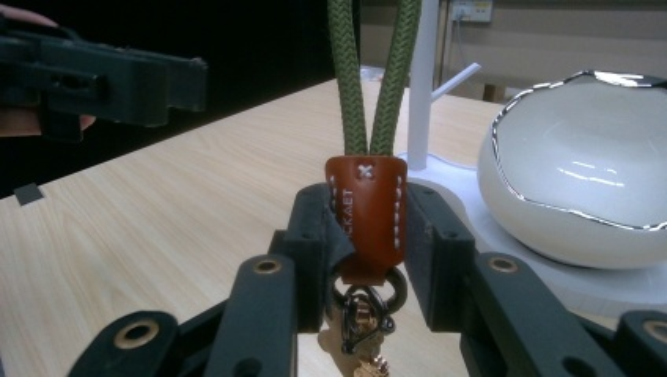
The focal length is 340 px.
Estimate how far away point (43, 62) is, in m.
0.125
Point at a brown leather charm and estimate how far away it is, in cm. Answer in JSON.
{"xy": [364, 176], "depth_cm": 8.3}
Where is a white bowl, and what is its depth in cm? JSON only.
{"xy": [573, 168], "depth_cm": 25.8}
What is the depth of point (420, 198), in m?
0.087
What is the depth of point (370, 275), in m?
0.086
